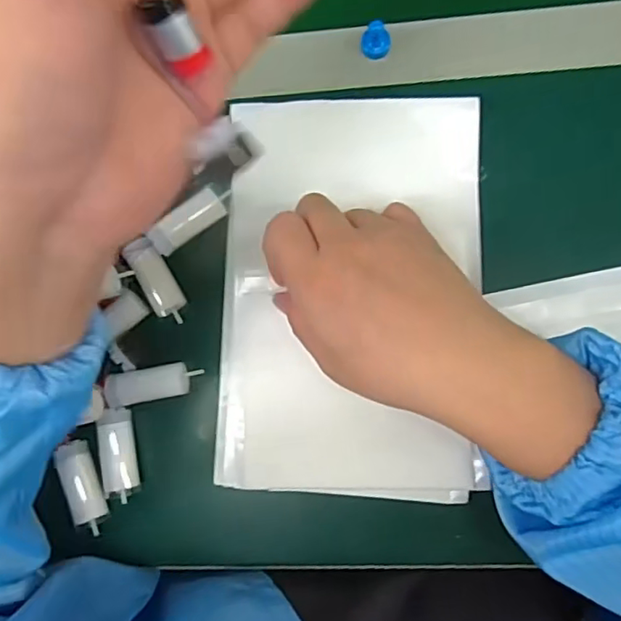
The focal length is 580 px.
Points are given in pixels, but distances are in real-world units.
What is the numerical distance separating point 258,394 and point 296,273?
0.096 meters

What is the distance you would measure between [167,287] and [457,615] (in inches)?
9.77

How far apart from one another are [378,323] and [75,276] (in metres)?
0.133

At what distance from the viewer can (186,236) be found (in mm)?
352

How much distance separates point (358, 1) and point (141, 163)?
14.57 inches

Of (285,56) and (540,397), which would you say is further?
(285,56)

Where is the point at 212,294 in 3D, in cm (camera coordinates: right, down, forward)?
(-6.1, -1.0, 36.1)

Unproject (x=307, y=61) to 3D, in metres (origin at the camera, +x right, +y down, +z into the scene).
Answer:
(-0.002, -0.168, 0.389)

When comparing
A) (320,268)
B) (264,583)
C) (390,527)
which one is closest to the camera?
(320,268)

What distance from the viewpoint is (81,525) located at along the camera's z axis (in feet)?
1.142

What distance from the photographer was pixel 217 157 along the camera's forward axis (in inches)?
7.94

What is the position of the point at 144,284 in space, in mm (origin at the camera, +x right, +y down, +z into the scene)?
(-102, -16, 354)

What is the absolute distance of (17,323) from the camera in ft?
0.645

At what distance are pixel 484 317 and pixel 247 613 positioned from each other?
0.621ft

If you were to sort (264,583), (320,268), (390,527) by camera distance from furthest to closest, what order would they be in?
(390,527) > (264,583) > (320,268)

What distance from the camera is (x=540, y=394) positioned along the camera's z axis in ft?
0.820

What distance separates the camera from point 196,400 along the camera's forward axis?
0.383 m

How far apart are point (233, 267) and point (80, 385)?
15.1 centimetres

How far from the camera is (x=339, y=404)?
0.354 metres

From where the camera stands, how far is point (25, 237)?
0.582 feet

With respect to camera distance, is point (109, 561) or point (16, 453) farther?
point (109, 561)

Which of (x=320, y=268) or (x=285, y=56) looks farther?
(x=285, y=56)

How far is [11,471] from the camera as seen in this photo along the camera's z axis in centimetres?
24.2
